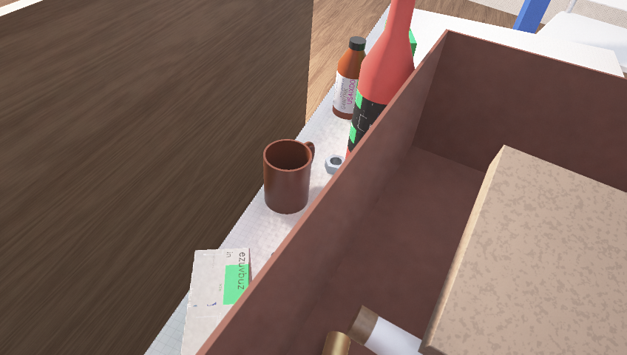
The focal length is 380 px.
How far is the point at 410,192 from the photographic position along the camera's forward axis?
0.623 m

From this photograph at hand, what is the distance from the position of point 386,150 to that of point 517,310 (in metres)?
0.247

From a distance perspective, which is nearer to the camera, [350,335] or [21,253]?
[350,335]

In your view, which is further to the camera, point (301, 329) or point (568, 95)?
point (568, 95)

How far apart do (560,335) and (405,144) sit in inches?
15.46

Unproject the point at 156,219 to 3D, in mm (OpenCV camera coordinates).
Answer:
(-342, 91, 835)

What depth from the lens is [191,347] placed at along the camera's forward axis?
1.184ft

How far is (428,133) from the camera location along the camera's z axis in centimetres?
67.8

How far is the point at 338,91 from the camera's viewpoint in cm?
72.9

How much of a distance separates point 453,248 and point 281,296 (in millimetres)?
328

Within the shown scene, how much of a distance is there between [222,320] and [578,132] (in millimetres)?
566

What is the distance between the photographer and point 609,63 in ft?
3.357

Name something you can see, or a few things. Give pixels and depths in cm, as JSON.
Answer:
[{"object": "bottle", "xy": [348, 78], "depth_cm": 69.7}, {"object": "mug", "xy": [287, 184], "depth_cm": 53.1}, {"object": "nut", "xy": [332, 161], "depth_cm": 65.6}]

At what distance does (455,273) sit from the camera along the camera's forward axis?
30.7 centimetres

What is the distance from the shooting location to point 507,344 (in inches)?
10.97

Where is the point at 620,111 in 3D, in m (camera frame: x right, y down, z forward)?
(0.411, -0.089, 0.513)

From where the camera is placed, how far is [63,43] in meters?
0.506

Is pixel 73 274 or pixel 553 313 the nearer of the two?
pixel 553 313
